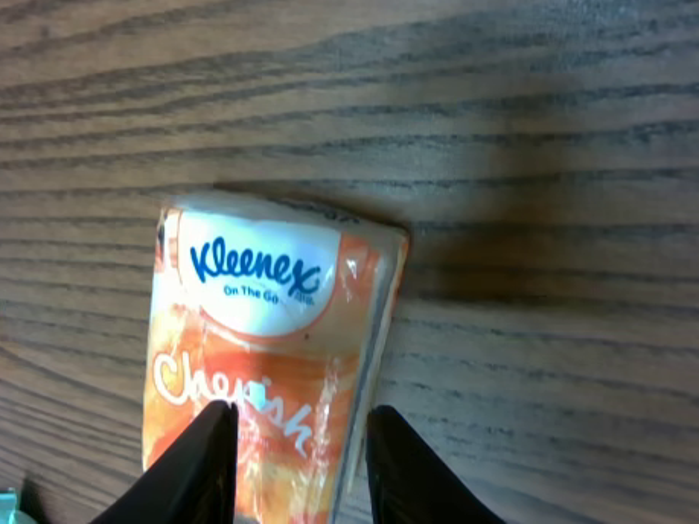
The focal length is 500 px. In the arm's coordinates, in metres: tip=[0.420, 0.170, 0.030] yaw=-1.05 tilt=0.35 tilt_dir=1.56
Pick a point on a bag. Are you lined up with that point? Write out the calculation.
Bag: pixel (277, 271)
Where the gripper would land: (316, 409)
Error right in the picture ≈ -0.008 m
Error up in the picture ≈ 0.028 m
Picture right, in the arm's axes = (cos(yaw), sin(yaw)) = (cos(-1.05), sin(-1.05)) = (0.498, -0.867)
Picture up, in the arm's axes = (-sin(yaw), cos(yaw)) = (0.867, 0.498)
Move = error right * picture right + error up * picture up = -0.008 * (0.498, -0.867) + 0.028 * (0.867, 0.498) = (0.020, 0.021) m
Target = tip + move = (0.420, 0.170) + (0.020, 0.021) = (0.440, 0.191) m
Length of the move = sqrt(0.020^2 + 0.021^2) = 0.029 m
Lined up (within 0.02 m)? 0.029 >= 0.02, so no
